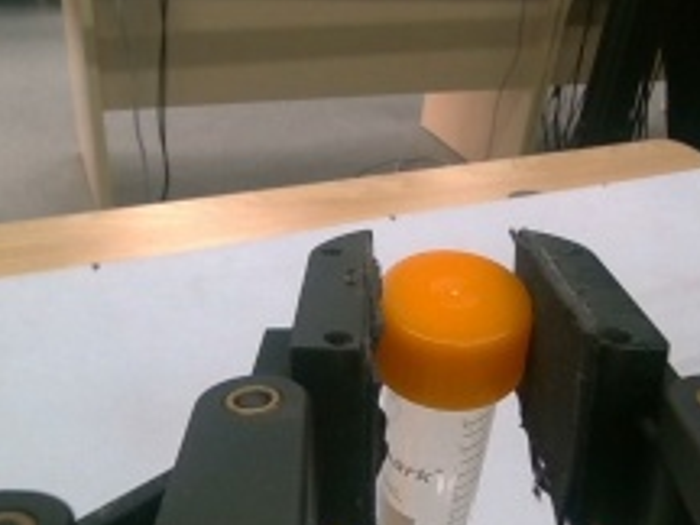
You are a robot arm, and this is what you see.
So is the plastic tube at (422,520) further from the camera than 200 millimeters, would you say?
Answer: No.
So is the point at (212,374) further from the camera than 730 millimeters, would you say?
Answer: No.
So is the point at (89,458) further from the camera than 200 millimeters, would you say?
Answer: Yes.
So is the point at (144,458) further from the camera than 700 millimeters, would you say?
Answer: No.
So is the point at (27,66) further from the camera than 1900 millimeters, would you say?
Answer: Yes.
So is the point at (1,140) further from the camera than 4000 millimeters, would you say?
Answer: No.
